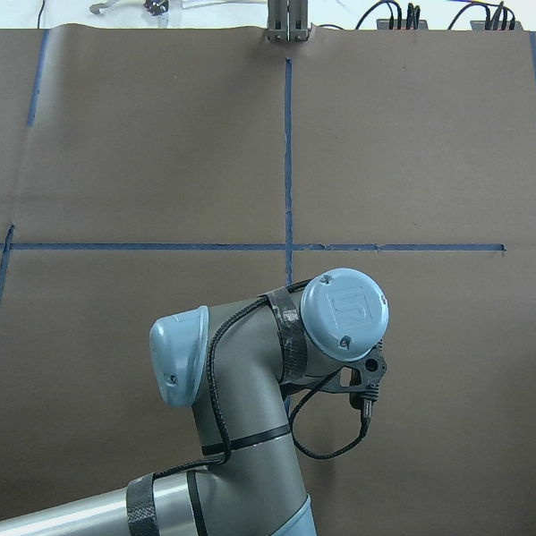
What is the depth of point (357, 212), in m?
0.92
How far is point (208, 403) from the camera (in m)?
0.50
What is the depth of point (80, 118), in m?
0.97
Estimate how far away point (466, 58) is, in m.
1.03
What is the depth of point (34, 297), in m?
0.86
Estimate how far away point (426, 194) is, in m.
0.93
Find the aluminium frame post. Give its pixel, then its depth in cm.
(286, 20), 99.1 cm
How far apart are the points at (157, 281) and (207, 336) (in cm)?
42.0
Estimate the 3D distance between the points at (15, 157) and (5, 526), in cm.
65.0
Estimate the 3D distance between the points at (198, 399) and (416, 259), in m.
0.49
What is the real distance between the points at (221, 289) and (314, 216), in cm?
17.5
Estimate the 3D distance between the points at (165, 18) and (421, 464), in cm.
93.4
